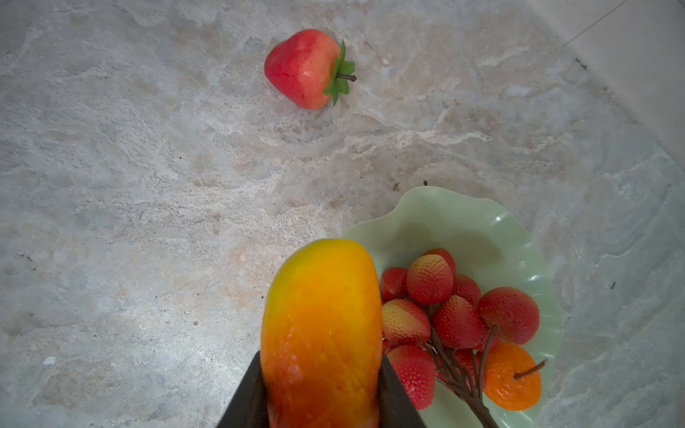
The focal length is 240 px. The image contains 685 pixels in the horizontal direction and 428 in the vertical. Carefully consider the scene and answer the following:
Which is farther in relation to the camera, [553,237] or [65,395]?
[553,237]

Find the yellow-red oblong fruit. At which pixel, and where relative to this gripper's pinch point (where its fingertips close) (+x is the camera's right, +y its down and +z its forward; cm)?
(322, 315), offset (-0.2, -2.5, -2.0)

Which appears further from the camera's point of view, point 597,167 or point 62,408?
point 597,167

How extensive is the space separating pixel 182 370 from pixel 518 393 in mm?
287

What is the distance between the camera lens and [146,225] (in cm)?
21.9

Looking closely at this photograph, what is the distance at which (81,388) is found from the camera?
0.21 metres

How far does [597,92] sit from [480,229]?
10.98 inches

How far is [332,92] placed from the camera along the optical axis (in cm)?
21.8

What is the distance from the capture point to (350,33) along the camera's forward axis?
25.7cm

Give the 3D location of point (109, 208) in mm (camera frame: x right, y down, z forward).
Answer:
(-199, -15, 214)

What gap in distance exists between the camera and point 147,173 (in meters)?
0.22

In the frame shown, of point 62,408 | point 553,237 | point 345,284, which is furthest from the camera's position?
point 553,237

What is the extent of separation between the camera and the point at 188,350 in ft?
0.73

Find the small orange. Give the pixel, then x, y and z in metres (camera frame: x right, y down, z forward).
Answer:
(513, 378), at (0.145, 0.114, 0.192)

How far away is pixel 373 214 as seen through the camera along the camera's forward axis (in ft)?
0.84

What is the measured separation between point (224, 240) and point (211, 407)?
0.477 ft

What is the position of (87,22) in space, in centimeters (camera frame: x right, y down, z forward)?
(-21.9, -17.2, 21.6)

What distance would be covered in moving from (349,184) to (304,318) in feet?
0.63

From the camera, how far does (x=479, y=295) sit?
0.749ft

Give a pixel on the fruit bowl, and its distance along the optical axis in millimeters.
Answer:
(444,207), 212 millimeters
